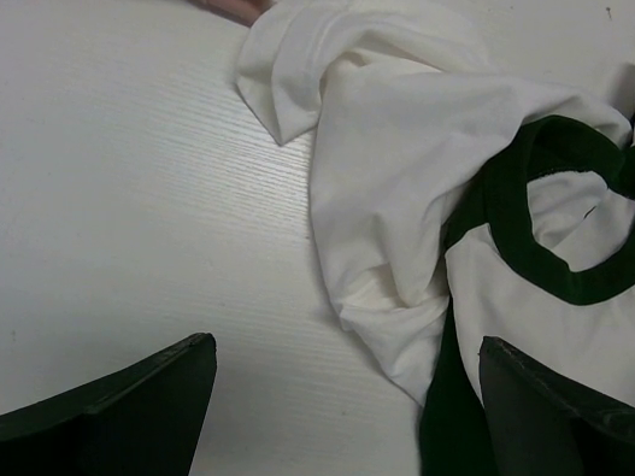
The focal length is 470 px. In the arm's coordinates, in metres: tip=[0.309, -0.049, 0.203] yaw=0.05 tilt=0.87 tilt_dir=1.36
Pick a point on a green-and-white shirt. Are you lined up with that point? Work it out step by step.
Green-and-white shirt: pixel (588, 324)
Spot straight below the gripper: (276, 302)
Error right in the image ~ 0.203 m
Error up in the image ~ -0.013 m
Image right, in the arm's axes = (cos(yaw), sin(yaw)) = (cos(0.05), sin(0.05)) = (0.999, 0.050)
Image up, in the arm's axes = (-sin(yaw), cos(yaw)) = (-0.050, 0.999)
Move = error right * image right + error up * image up = 0.203 * (0.999, 0.050) + (-0.013) * (-0.050, 0.999) = (0.203, -0.003) m
New position = tip + move = (0.309, -0.049) + (0.203, -0.003) = (0.512, -0.052) m
Length of the move = sqrt(0.203**2 + (-0.003)**2) = 0.203 m
Lined up (within 0.02 m)? 0.203 >= 0.02, so no
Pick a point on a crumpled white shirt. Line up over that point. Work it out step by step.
Crumpled white shirt: pixel (383, 154)
Spot straight below the gripper: (276, 302)
Error right in the image ~ 0.061 m
Error up in the image ~ 0.095 m
Image right, in the arm's axes = (cos(yaw), sin(yaw)) = (cos(0.05), sin(0.05)) = (0.999, 0.050)
Image up, in the arm's axes = (-sin(yaw), cos(yaw)) = (-0.050, 0.999)
Move = error right * image right + error up * image up = 0.061 * (0.999, 0.050) + 0.095 * (-0.050, 0.999) = (0.056, 0.098) m
New position = tip + move = (0.309, -0.049) + (0.056, 0.098) = (0.365, 0.049) m
Length of the move = sqrt(0.056**2 + 0.098**2) = 0.113 m
Lined up before moving (within 0.02 m)? 0.113 >= 0.02, so no
